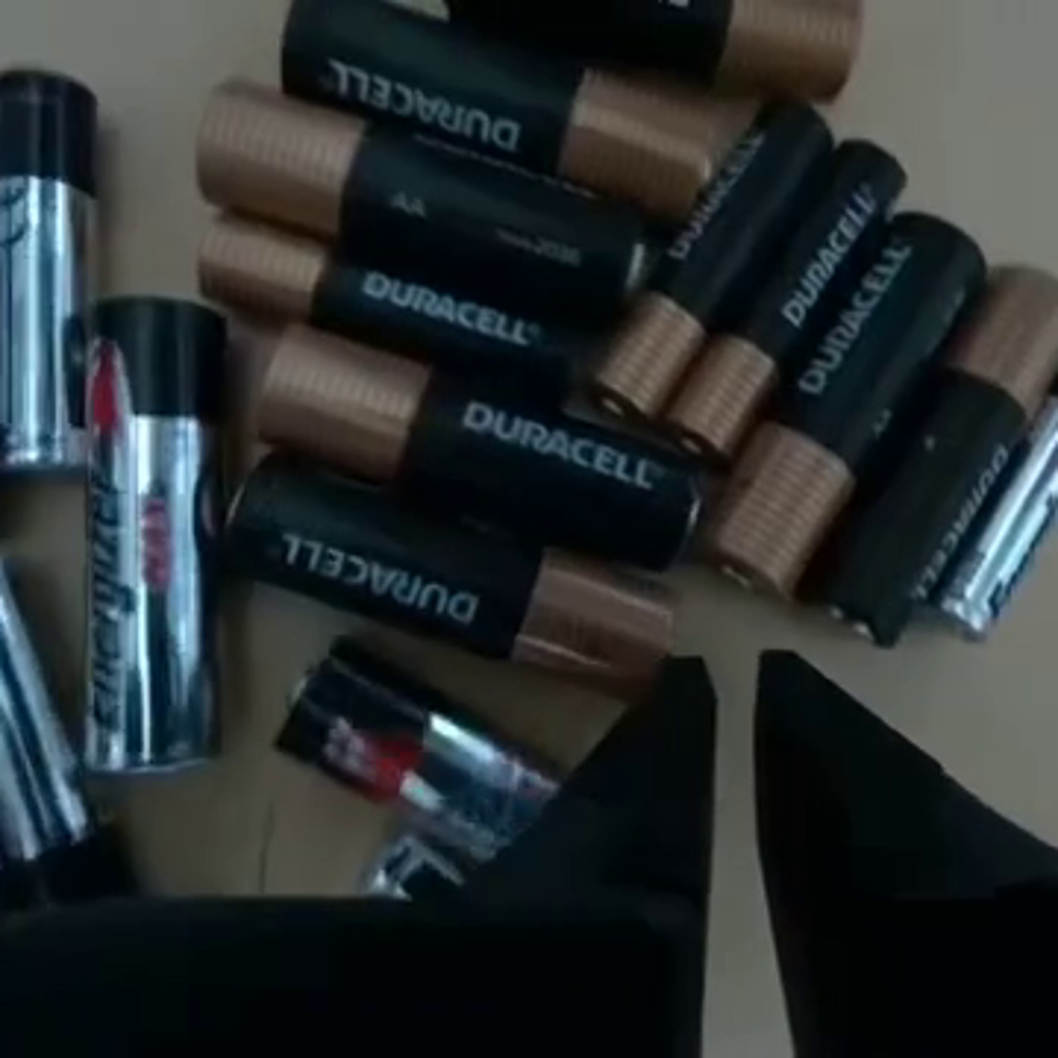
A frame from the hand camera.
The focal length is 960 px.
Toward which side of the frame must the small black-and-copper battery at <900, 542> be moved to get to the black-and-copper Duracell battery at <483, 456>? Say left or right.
Left
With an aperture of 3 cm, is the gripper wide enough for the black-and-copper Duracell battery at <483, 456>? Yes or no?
Yes
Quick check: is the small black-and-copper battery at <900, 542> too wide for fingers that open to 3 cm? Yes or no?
No
